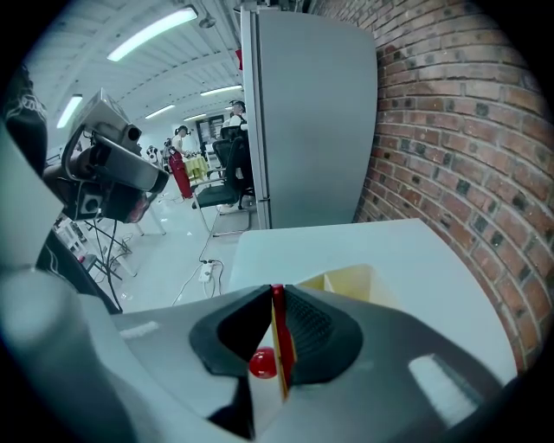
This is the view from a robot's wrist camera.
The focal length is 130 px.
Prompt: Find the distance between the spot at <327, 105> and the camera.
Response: Approx. 37.7 centimeters.

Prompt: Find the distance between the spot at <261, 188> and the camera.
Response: Approx. 55.8 centimeters.

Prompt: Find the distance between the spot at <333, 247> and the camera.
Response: Approx. 26.6 centimeters.

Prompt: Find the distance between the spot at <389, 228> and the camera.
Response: Approx. 29.5 centimeters.

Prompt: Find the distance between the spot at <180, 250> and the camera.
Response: Approx. 123.2 centimeters.

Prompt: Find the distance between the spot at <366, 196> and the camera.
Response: Approx. 63.8 centimeters.

